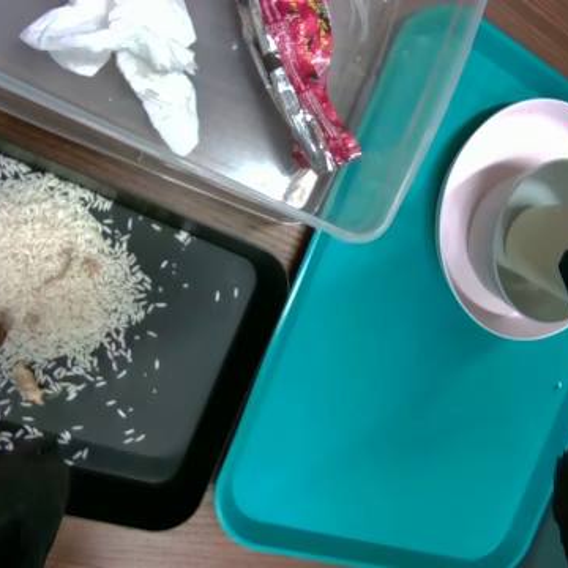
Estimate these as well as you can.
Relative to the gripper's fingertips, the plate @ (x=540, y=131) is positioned 17.7 centimeters right, 0.5 centimeters up and 34.0 centimeters forward.
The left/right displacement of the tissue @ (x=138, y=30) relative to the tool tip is 8.9 centimeters left.
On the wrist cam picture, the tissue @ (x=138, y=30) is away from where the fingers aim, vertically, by 7.5 centimeters up.
